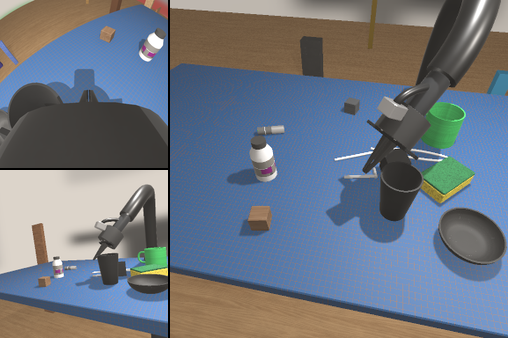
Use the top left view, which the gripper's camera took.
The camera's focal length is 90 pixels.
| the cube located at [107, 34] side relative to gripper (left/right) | right |
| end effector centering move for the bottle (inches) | right by 6.4, up by 2.6 |
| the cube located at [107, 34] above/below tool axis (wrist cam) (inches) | up by 3.5 |
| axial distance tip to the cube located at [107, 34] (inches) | 6.5 |
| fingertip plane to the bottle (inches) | 4.0 |
